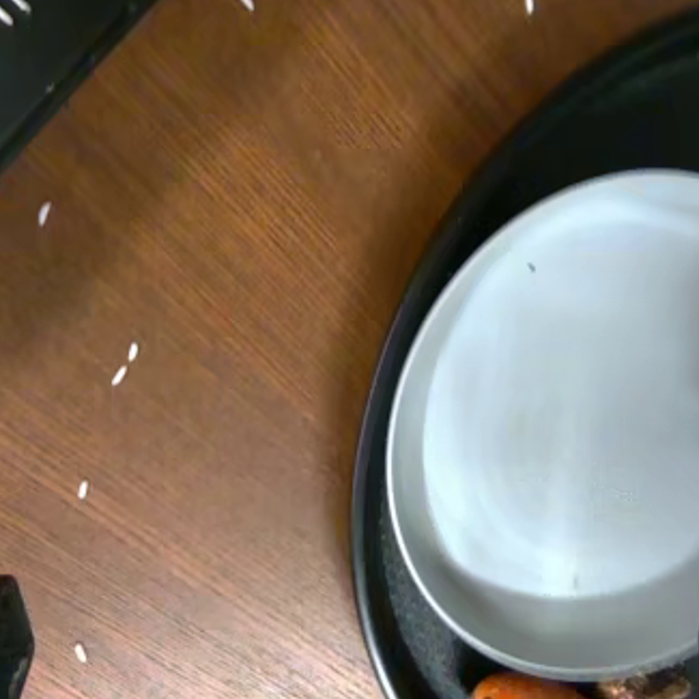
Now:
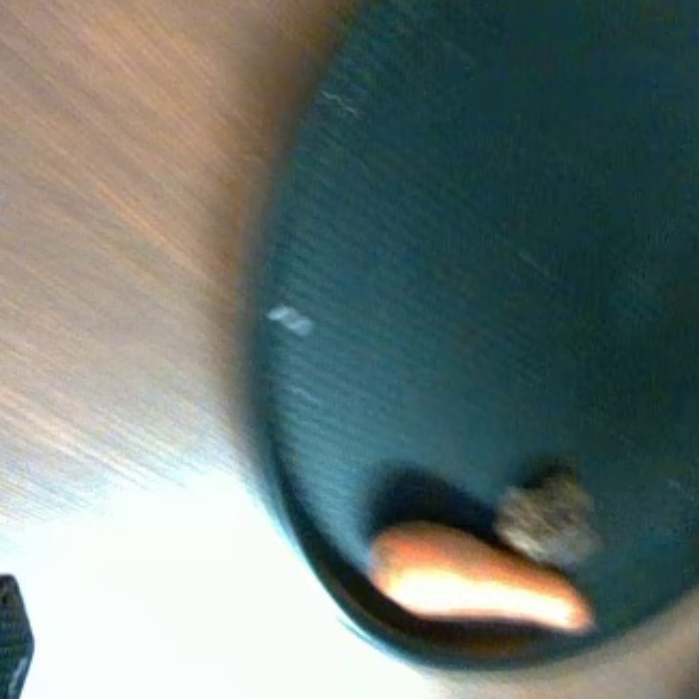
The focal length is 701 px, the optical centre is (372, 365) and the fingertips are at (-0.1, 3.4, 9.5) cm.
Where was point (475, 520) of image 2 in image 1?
[578, 681]
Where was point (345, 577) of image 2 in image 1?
out of view
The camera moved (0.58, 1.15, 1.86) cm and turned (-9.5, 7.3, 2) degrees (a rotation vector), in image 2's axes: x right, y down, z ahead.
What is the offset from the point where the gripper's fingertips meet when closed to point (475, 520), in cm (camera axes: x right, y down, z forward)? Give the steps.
Match in image 1: (578, 681)
Lens distortion: small, but there's too little parallax to triangulate reliably
Depth by eye ≈ 30.8 cm
Right of the camera = (x − centre x) × depth / focal length = (475 − 372) × 30.8 / 701 = 4.5 cm
Down from the camera = (y − centre y) × depth / focal length = (520 − 365) × 30.8 / 701 = 6.8 cm
Offset = (right, down, depth) − fingertips = (4.5, 6.8, 30.8) − (-0.1, 3.4, 9.5) = (4.6, 3.4, 21.3) cm
Between the fingers? no
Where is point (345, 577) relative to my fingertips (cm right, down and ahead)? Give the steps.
Match in image 1: out of view, so can't triangulate
Depth by eye ≈ 27.2 cm
Right of the camera = (x − centre x) × depth / focal length = (345 − 372) × 27.2 / 701 = -1.0 cm
Down from the camera = (y − centre y) × depth / focal length = (577 − 365) × 27.2 / 701 = 8.2 cm
Offset = (right, down, depth) − fingertips = (-1.0, 8.2, 27.2) − (-0.1, 3.4, 9.5) = (-0.9, 4.8, 17.7) cm
Between the fingers? no
